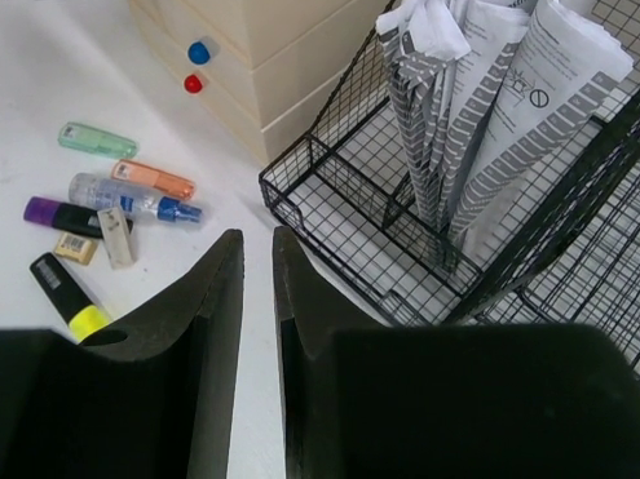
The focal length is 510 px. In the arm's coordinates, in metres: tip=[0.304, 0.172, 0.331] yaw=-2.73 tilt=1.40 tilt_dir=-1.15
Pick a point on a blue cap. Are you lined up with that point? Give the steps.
Blue cap: at (172, 211)
Going straight down, the gripper lands at: (288, 386)
Gap right in the image ≈ -0.103 m
Gap up in the image ≈ 0.150 m
Image right, in the arm's axes = (cos(yaw), sin(yaw)) = (cos(-2.73), sin(-2.73)) = (-0.916, -0.400)
Image up, in the arm's axes = (-sin(yaw), cos(yaw)) = (0.400, -0.916)
Move = gap right × image right + gap up × image up = -0.103 × (-0.916, -0.400) + 0.150 × (0.400, -0.916) = (0.154, -0.096) m
Goal = tip + move = (0.304, 0.172) + (0.154, -0.096) = (0.458, 0.076) m
Length of the move = √(0.154² + (-0.096)²) = 0.181 m
Lined up (within 0.02 m)? 0.181 ≥ 0.02, so no
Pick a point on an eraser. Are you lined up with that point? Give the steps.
Eraser: at (74, 247)
Going straight down, the gripper lands at: (288, 386)
Gap right in the image ≈ -0.195 m
Gap up in the image ≈ 0.121 m
Image right, in the arm's axes = (cos(yaw), sin(yaw)) = (cos(-2.73), sin(-2.73)) = (-0.916, -0.400)
Image up, in the arm's axes = (-sin(yaw), cos(yaw)) = (0.400, -0.916)
Move = gap right × image right + gap up × image up = -0.195 × (-0.916, -0.400) + 0.121 × (0.400, -0.916) = (0.227, -0.033) m
Goal = tip + move = (0.304, 0.172) + (0.227, -0.033) = (0.531, 0.139) m
Length of the move = √(0.227² + (-0.033)²) = 0.229 m
Lined up (within 0.02 m)? 0.229 ≥ 0.02, so no
